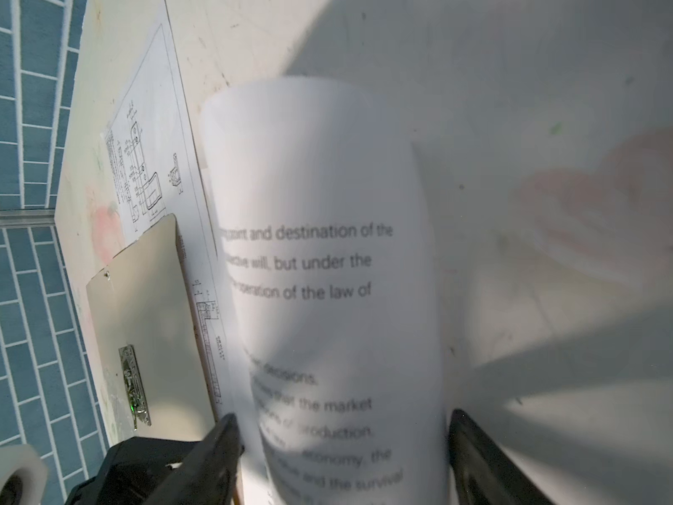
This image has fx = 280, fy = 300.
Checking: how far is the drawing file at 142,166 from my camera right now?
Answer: 268 millimetres.
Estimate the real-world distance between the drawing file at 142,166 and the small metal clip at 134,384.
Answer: 273 millimetres.
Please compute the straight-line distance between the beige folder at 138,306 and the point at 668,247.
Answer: 403 millimetres.
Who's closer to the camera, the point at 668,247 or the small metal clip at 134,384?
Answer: The point at 668,247.
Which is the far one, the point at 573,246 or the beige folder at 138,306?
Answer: The beige folder at 138,306.
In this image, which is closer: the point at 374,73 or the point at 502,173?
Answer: The point at 502,173.
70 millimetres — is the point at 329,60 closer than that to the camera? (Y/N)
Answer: N.
